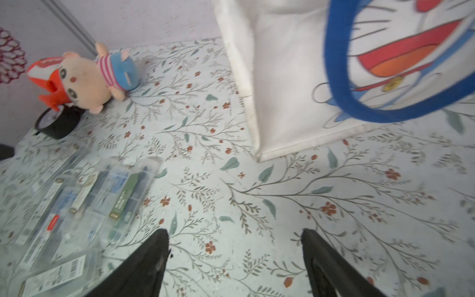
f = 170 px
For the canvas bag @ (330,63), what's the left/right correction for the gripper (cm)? right 7.8 centimeters
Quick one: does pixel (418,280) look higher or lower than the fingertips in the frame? lower
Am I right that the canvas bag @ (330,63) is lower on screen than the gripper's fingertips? no
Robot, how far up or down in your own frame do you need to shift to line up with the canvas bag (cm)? up 8.3 centimeters
